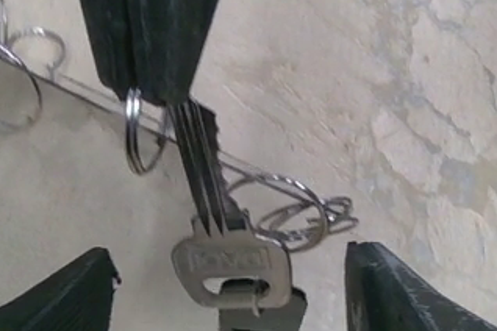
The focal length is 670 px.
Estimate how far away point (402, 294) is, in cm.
11.6
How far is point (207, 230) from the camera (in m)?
0.14
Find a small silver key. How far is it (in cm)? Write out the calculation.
Position in the image: (232, 253)
Opposite edges: (172, 262), (289, 262)
Span in the image = 289 - 172 = 117 px
Real span ≈ 2.5 cm
Distance = focal length × real span / span in the image = 670 × 2.5 / 117 = 14.3 cm
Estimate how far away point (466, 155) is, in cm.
31.9
